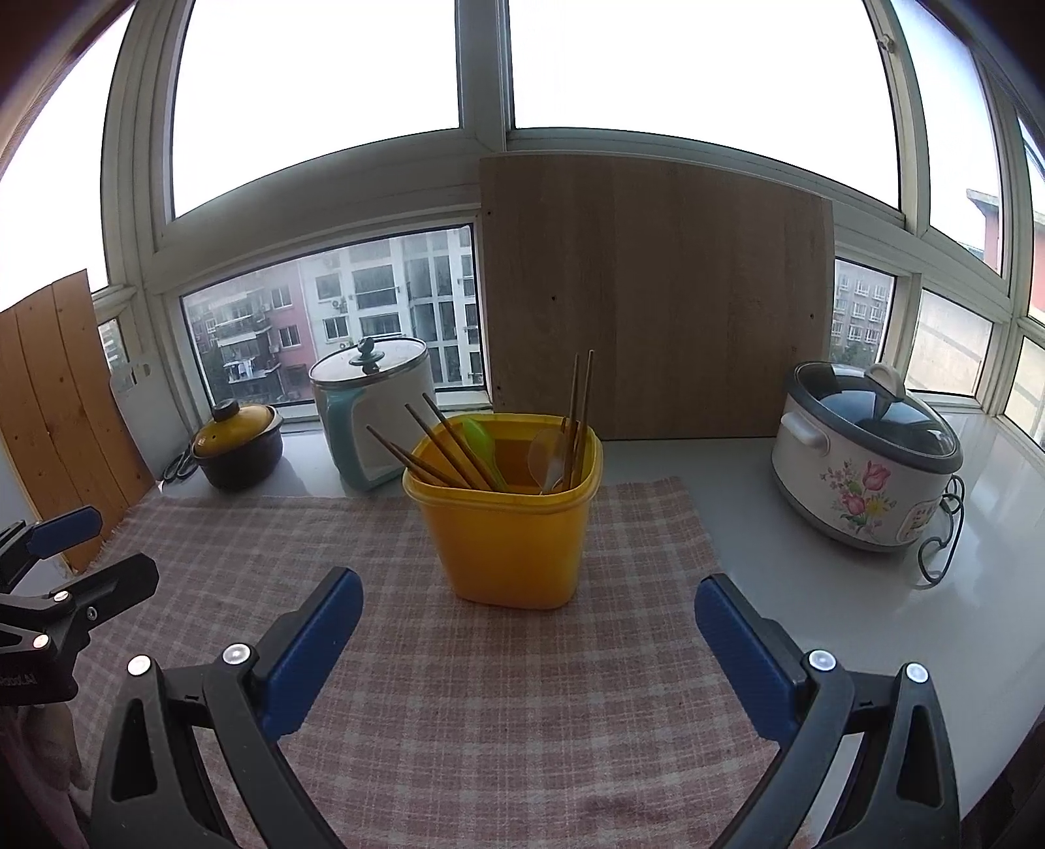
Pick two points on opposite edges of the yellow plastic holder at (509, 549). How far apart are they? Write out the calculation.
Actual size ≈ 17.2 cm
Opposite edges: (485, 603), (510, 413)
Size in the image = √((510 - 485)² + (603 - 413)²) = 192 px
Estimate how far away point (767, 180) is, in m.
0.41
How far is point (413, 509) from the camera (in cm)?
47.2
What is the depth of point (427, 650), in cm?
31.2
